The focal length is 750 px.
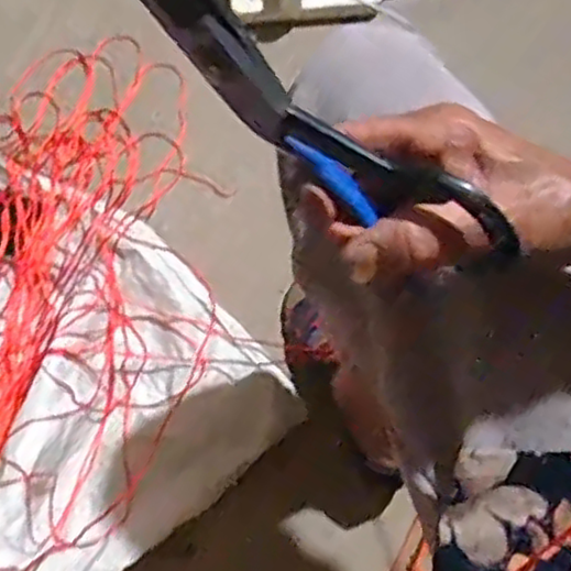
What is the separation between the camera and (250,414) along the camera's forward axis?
2.687 ft

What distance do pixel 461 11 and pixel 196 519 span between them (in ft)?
2.417

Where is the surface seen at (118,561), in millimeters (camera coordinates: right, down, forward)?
(-164, 270, 744)

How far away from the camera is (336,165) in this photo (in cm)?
30.6

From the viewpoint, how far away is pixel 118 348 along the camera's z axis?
2.676 feet

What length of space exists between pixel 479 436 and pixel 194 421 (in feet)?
1.495

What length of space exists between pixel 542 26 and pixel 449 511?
831 millimetres

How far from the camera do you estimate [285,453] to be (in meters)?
0.822

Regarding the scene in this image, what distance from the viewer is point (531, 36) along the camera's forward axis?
1.050 m

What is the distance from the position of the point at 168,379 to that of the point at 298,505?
0.194 meters

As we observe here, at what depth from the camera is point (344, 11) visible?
36.69 inches

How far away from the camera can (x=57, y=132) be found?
2.986ft

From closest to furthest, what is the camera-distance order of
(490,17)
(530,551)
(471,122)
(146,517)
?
(471,122)
(530,551)
(146,517)
(490,17)

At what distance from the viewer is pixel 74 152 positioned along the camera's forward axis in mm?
901

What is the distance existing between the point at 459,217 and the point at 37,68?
2.584 feet

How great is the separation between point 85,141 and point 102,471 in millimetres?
392

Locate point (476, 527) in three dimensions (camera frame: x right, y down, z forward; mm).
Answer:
(101, 128, 405)

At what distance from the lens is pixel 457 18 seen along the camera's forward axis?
1.026m

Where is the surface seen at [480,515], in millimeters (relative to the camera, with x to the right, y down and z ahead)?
(103, 121, 404)

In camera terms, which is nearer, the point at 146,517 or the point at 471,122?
the point at 471,122

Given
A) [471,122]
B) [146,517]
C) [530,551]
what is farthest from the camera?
[146,517]

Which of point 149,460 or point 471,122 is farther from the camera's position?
point 149,460

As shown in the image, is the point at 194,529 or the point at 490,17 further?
the point at 490,17
